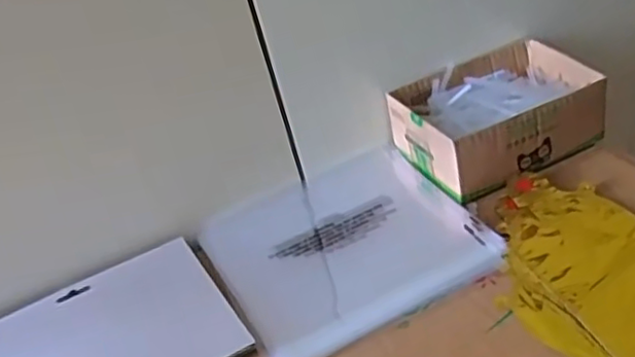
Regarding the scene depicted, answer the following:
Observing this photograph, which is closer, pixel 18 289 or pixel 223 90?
pixel 18 289

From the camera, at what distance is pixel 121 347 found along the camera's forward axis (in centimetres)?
56.3

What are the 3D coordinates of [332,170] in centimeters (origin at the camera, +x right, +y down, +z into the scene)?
(1.9, -0.8, 74.7)

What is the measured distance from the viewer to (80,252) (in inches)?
28.27

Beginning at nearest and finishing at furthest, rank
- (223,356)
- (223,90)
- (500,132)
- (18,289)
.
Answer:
(223,356) < (500,132) < (18,289) < (223,90)

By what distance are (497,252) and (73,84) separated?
0.422m

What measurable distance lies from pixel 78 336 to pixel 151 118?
0.243 metres

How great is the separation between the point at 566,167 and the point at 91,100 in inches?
18.13

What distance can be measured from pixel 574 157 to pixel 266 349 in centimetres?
35.4

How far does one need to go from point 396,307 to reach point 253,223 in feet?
0.654

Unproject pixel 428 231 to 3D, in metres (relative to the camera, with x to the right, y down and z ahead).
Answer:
(0.099, 0.048, 0.603)

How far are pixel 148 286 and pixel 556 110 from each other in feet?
1.300

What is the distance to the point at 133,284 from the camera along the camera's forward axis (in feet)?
2.036

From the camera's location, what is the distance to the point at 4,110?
0.680 m

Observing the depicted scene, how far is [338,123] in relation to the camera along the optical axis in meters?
0.781

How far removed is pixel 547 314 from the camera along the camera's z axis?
500 millimetres

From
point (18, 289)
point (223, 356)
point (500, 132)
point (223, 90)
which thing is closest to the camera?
point (223, 356)

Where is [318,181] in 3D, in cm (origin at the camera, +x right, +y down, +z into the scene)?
(0.4, 0.4, 74.4)

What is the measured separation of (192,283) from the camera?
23.67 inches

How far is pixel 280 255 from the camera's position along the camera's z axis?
62.4cm

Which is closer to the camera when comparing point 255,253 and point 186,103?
point 255,253

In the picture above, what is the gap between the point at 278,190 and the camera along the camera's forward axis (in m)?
0.758

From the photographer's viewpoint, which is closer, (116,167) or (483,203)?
(483,203)
